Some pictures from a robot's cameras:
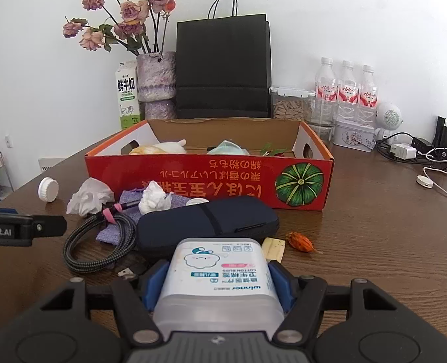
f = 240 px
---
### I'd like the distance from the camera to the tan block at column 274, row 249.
0.219 meters

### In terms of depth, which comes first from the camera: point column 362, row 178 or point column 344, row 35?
point column 362, row 178

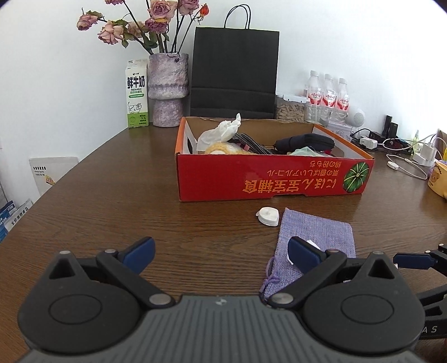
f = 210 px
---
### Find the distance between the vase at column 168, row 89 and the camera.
0.559 meters

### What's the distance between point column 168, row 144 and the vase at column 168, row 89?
0.201 meters

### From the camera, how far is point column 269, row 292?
0.166 meters

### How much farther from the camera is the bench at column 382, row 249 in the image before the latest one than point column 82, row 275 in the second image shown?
0.161 meters

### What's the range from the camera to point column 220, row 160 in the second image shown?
0.254 meters

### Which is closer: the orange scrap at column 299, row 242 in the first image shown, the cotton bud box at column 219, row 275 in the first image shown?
the cotton bud box

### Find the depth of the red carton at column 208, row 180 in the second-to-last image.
0.295 meters

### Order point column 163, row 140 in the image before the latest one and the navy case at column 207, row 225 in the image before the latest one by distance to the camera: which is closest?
the navy case at column 207, row 225 in the image before the latest one

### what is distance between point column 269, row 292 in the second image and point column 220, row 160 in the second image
0.160 meters

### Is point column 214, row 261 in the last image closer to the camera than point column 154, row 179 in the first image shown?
yes

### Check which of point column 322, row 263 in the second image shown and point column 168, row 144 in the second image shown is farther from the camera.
point column 168, row 144 in the second image shown

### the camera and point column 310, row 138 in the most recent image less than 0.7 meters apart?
yes

